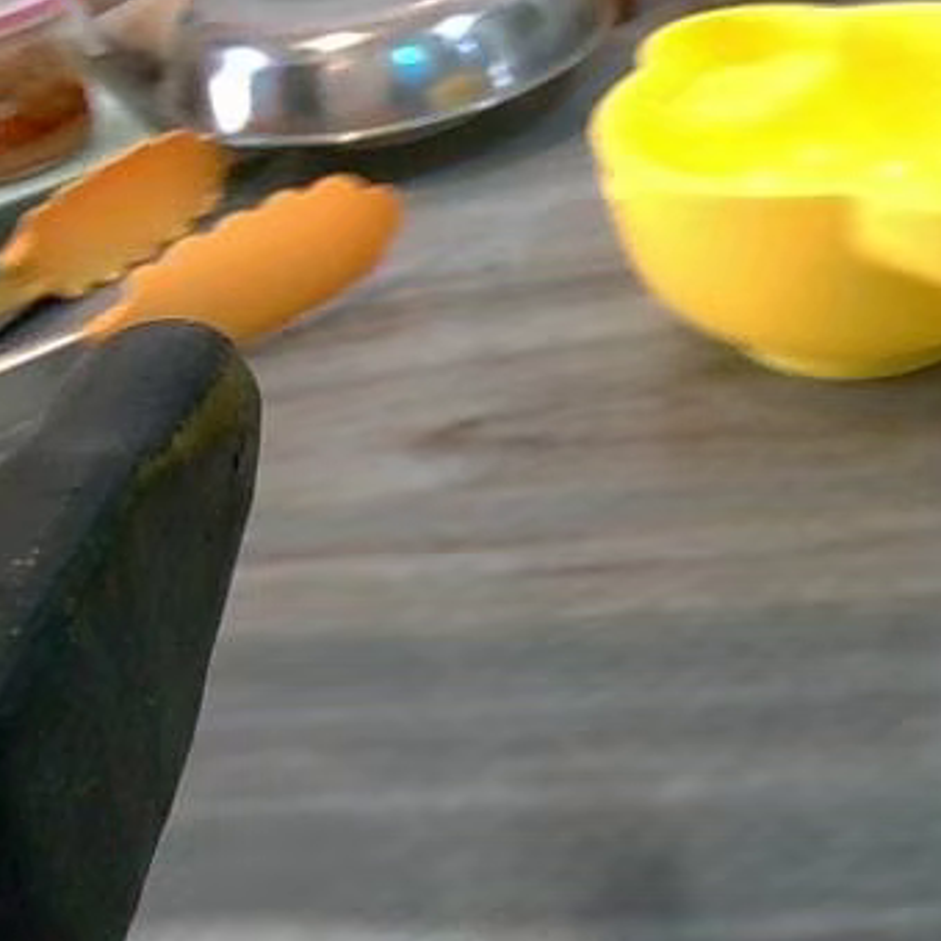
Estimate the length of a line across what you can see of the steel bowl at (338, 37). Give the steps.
Actual size ≈ 15.7 cm
Edge pixels: (173, 61), (603, 0)
Size in pixels = √((603 - 173)² + (61 - 0)²) = 434 px
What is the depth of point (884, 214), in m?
0.185
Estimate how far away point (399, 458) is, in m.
0.242
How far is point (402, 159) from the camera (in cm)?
40.0
